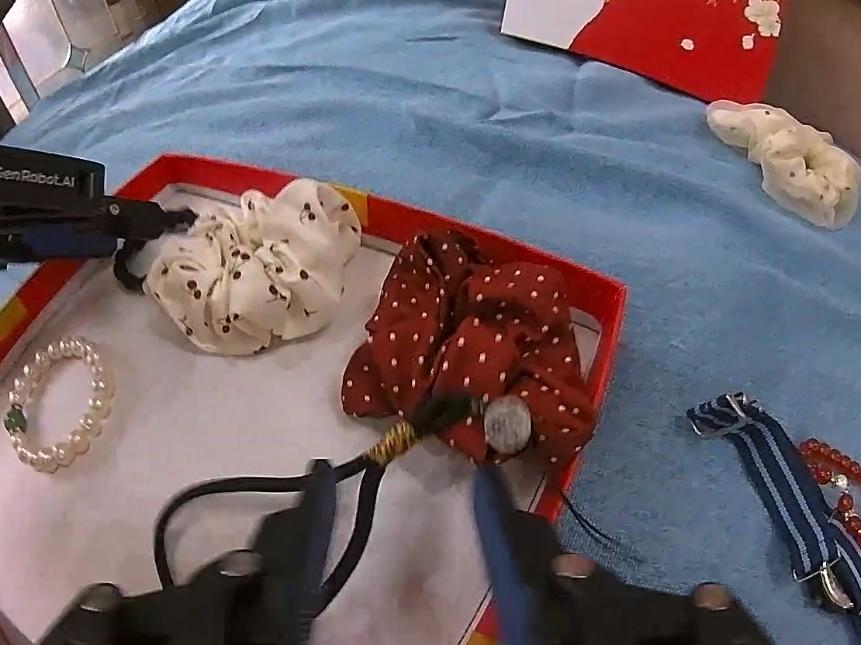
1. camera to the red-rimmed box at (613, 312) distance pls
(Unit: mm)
158
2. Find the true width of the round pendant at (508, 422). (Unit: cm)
1.4
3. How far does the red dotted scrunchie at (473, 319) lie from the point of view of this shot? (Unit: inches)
5.5
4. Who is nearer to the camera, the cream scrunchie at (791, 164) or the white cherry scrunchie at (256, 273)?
white cherry scrunchie
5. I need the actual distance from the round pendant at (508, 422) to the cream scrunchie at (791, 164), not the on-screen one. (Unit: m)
0.269
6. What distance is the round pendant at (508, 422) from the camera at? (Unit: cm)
12.6
